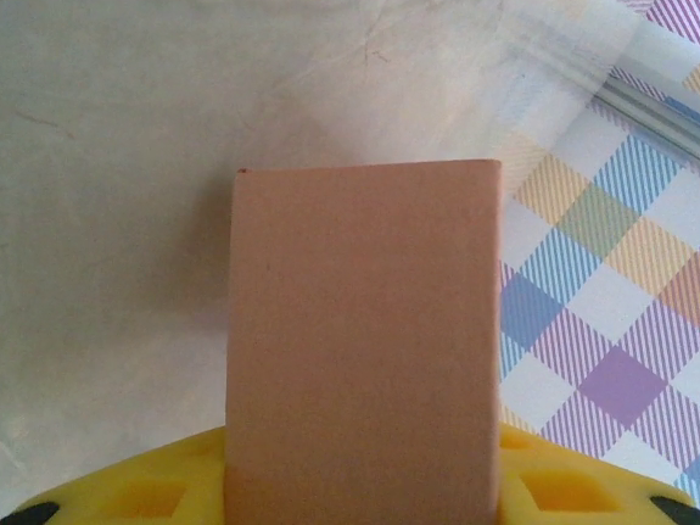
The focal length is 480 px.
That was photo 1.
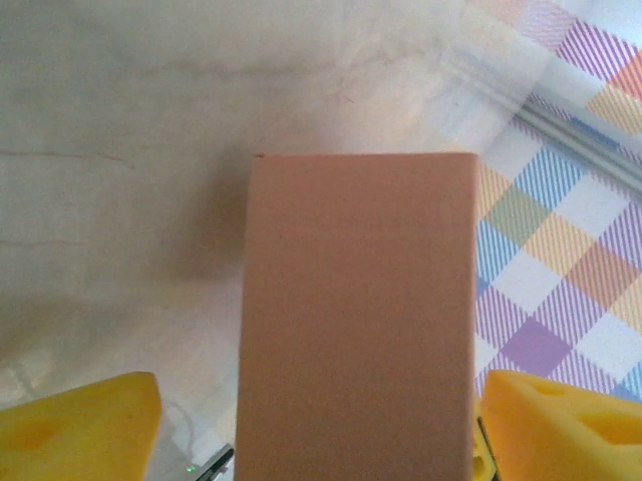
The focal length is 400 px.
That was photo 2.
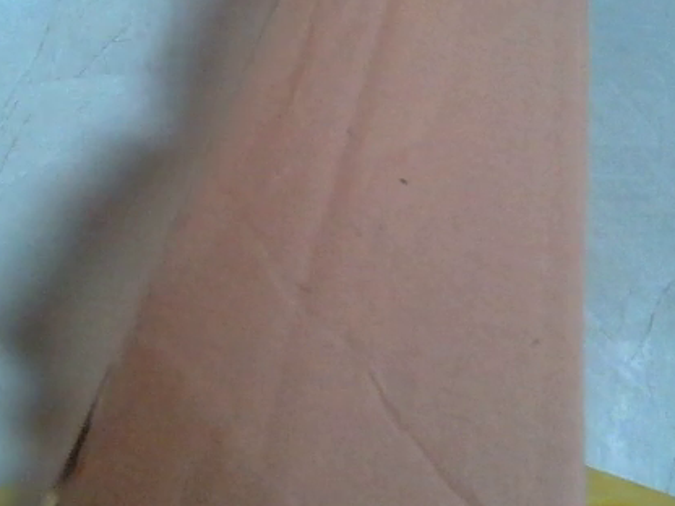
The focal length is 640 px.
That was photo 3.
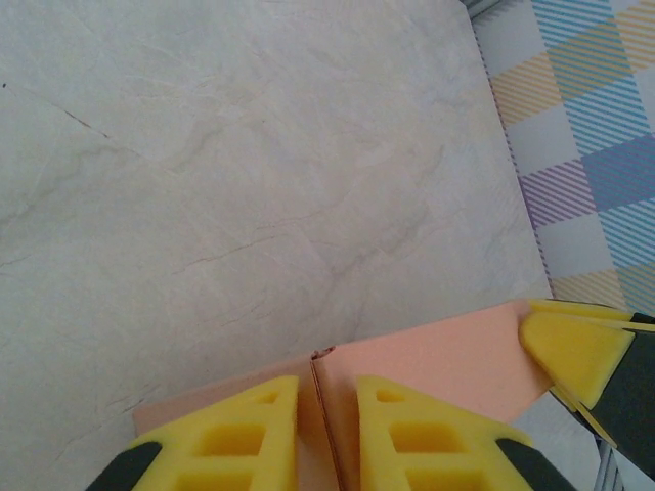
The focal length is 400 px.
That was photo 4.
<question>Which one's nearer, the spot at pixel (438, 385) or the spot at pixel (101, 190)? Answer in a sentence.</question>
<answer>The spot at pixel (438, 385) is closer to the camera.</answer>
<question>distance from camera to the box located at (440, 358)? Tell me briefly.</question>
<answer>About 13.3 cm from the camera.</answer>
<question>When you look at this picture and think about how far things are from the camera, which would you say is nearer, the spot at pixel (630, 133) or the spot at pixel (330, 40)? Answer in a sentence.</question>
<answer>The nearer one is the spot at pixel (330, 40).</answer>
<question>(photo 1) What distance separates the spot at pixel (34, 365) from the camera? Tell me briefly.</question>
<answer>Looks like 7.3 cm.</answer>
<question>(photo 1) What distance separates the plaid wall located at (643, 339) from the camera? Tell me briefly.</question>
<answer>Roughly 70.0 cm from the viewpoint.</answer>
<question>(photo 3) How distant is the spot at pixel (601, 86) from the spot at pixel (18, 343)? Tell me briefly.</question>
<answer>Somewhere around 20.5 cm.</answer>
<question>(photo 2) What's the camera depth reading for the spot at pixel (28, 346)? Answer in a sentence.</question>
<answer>That's 7.0 cm.</answer>
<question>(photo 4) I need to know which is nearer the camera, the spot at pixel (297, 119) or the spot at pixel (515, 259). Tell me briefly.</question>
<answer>The spot at pixel (297, 119), I think.</answer>
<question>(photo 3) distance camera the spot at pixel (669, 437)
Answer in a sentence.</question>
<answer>That's 18.7 cm.</answer>
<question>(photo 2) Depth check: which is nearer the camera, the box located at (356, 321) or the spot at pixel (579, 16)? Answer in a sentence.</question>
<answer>That's the box located at (356, 321).</answer>
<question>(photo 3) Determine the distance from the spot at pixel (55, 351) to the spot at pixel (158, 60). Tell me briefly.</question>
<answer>Looks like 9.8 cm.</answer>
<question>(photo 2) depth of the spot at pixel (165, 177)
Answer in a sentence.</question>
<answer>I'd estimate 7.0 cm.</answer>
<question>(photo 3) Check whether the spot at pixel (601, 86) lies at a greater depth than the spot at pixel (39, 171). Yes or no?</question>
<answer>yes</answer>
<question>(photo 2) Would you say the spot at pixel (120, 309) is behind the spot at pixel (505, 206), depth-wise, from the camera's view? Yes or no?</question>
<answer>no</answer>
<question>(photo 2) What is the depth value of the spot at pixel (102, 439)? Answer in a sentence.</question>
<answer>That's 7.0 cm.</answer>
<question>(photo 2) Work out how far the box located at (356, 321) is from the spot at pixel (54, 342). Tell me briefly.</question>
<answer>5.8 cm</answer>
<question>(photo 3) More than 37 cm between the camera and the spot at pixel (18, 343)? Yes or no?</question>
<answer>no</answer>
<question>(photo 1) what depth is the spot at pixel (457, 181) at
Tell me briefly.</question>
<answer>Close to 6.5 cm.</answer>
